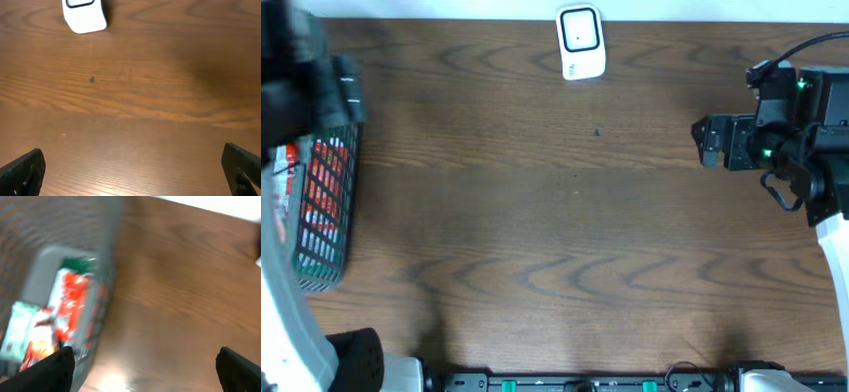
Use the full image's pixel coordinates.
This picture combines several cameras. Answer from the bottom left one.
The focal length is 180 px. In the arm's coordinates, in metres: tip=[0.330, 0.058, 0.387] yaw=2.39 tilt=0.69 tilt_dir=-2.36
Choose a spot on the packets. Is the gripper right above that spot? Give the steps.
Packets: at (69, 305)
Spot straight below the gripper: (137, 340)
Offset right in the picture ≈ -0.171 m
Offset up in the picture ≈ 0.083 m
Picture right, in the arm's axes = (cos(yaw), sin(yaw)) = (cos(2.39), sin(2.39)) = (-0.731, 0.683)
Picture up, in the arm's axes = (-sin(yaw), cos(yaw)) = (-0.683, -0.731)
Move = offset right * picture right + offset up * picture up = -0.171 * (-0.731, 0.683) + 0.083 * (-0.683, -0.731) = (0.068, -0.177) m
Goal = tip + move = (0.330, 0.058) + (0.068, -0.177) = (0.398, -0.119) m
Distance to move = sqrt(0.068^2 + (-0.177)^2) = 0.190 m
Lined up (within 0.02 m)? 0.190 >= 0.02, so no
